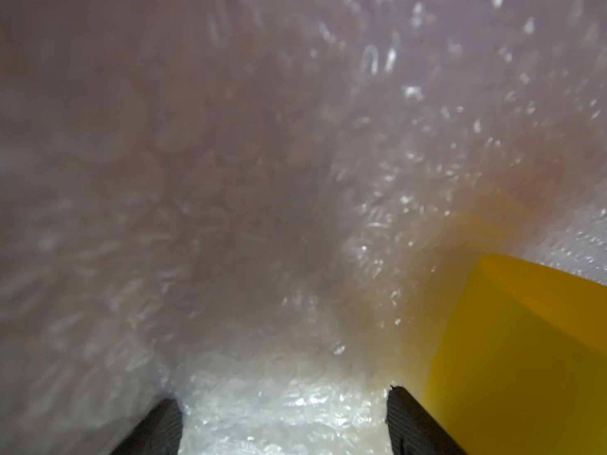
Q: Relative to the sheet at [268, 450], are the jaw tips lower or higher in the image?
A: higher
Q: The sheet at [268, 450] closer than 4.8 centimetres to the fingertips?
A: yes
